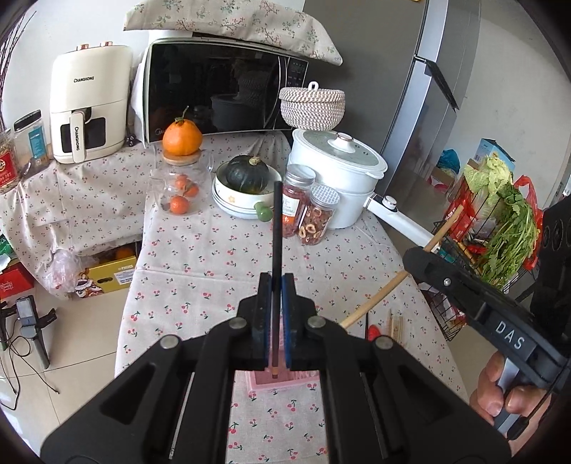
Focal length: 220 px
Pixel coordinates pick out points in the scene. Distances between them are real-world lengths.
1. What's the spatial distance between the spot at pixel 333,254 and the spot at pixel 433,122?
26.6 inches
2. So which is further, the spot at pixel 433,122 or the spot at pixel 160,113?
the spot at pixel 433,122
3. Of the spot at pixel 333,254 and the spot at pixel 311,59, which one is farther from the camera?
the spot at pixel 311,59
4. What's the camera depth reading for the spot at pixel 329,347?
2.5 inches
5. The spot at pixel 251,201 is how far from the camera?
17.1 inches
6. At what distance from the camera does the spot at pixel 96,182 appear?
16.3 inches
7. Compute the norm of the vector from the spot at pixel 251,201 to the spot at pixel 329,347.
15.3 inches
